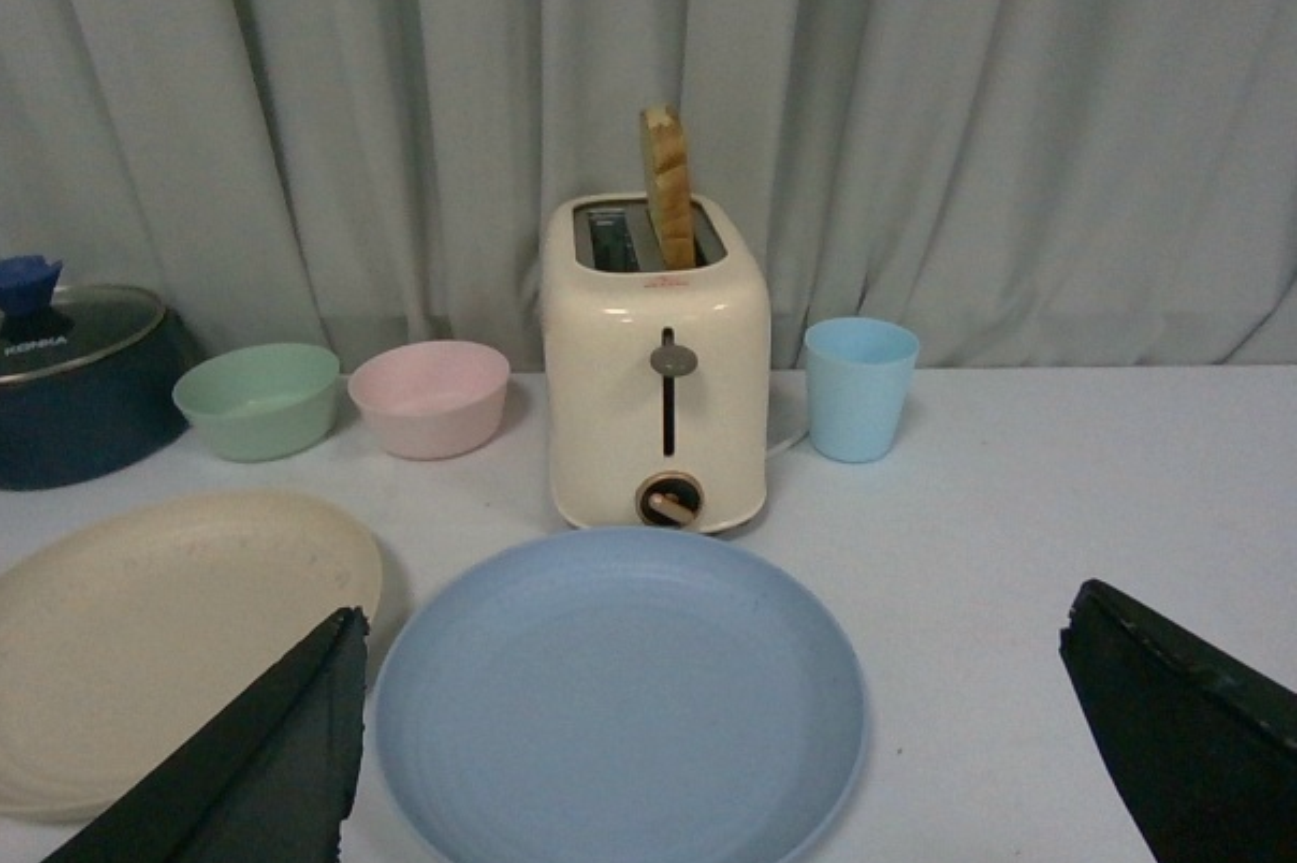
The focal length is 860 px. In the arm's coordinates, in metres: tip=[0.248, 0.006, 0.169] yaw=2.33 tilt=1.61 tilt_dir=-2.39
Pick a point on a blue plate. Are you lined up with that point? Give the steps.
Blue plate: pixel (621, 722)
Where the gripper would land if it went straight down: below the image
Gap right in the image ≈ -0.011 m
Gap up in the image ≈ 0.213 m
Image right, in the arm's axes = (cos(yaw), sin(yaw)) = (cos(2.33), sin(2.33)) = (-0.688, 0.725)
Image up, in the arm's axes = (-sin(yaw), cos(yaw)) = (-0.725, -0.688)
Move = gap right × image right + gap up × image up = -0.011 × (-0.688, 0.725) + 0.213 × (-0.725, -0.688) = (-0.147, -0.155) m
Goal = tip + move = (0.248, 0.006) + (-0.147, -0.155) = (0.101, -0.149) m
Distance to move = √((-0.147)² + (-0.155)²) = 0.214 m
Lined up (within 0.02 m)? 0.214 ≥ 0.02, so no
